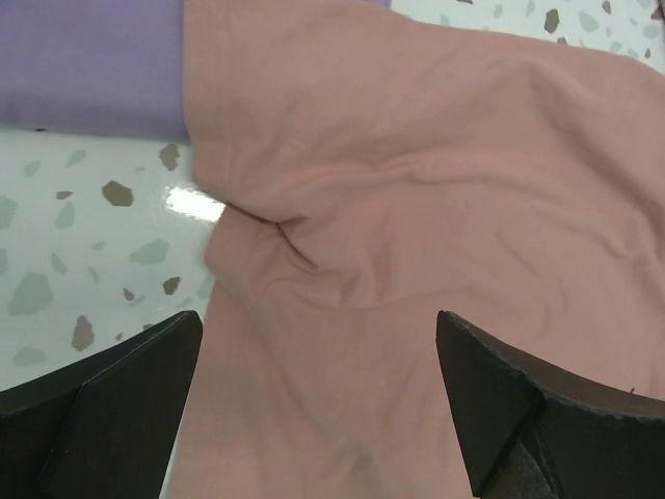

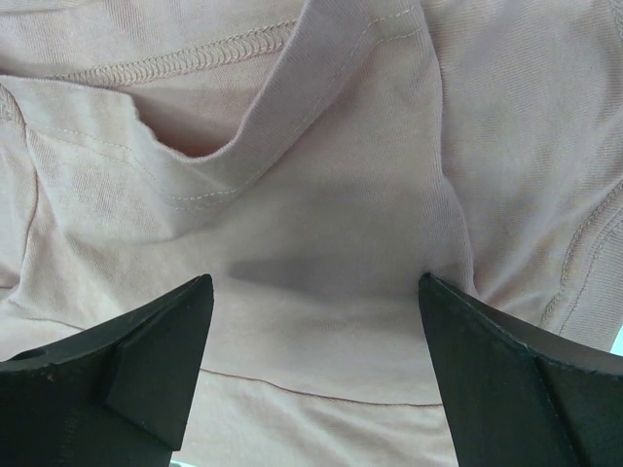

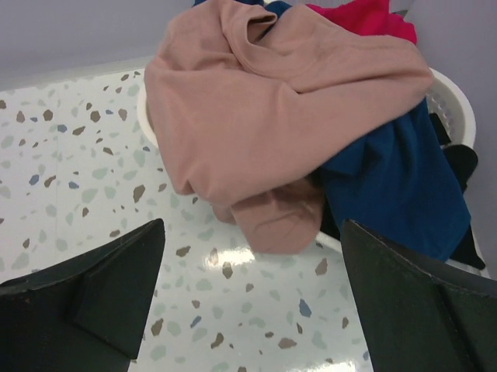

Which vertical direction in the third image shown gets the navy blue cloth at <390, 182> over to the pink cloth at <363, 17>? Up.
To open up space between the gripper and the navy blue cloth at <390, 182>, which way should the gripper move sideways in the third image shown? Left.
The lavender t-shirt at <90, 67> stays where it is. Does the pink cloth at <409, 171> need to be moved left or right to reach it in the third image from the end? Left.
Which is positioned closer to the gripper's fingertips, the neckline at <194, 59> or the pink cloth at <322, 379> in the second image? The pink cloth.
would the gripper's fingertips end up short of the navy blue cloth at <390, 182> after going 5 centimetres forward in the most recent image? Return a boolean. True
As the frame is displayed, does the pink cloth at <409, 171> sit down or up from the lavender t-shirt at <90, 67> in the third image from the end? Down.
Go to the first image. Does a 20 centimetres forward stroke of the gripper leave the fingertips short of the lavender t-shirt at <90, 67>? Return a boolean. False
